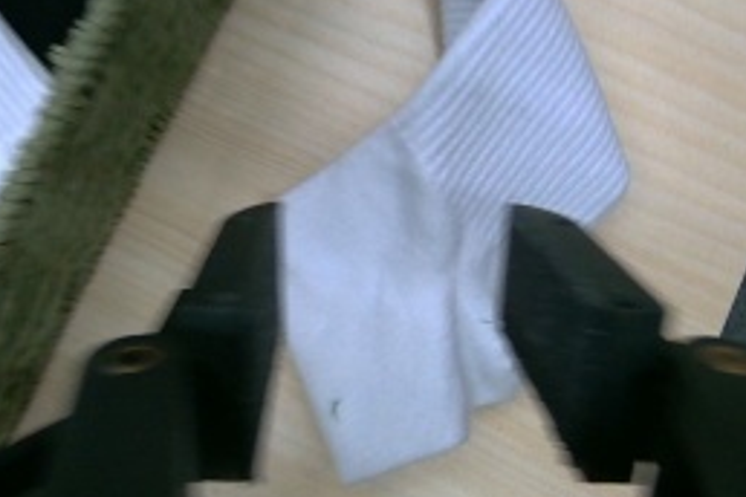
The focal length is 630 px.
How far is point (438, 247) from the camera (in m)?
0.177
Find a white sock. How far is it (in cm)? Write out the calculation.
Pixel: (501, 137)
Opposite edges: (319, 423), (568, 23)
Span in pixels = sqrt((568 - 319)^2 + (423 - 23)^2) = 471 px
Actual span ≈ 13.4 cm
Depth = focal length * actual span / span in pixels = 630 * 13.4 / 471 = 17.9 cm
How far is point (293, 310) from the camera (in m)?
0.185
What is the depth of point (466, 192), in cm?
17.8
